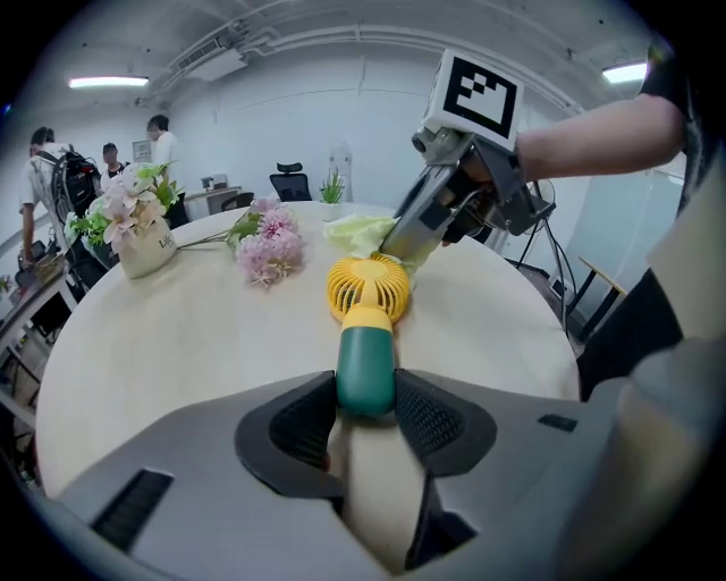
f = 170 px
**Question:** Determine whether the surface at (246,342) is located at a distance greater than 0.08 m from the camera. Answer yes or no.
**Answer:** yes

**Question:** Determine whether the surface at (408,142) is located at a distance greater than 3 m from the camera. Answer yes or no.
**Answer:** no

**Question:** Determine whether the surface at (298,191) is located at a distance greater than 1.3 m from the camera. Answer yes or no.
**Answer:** yes

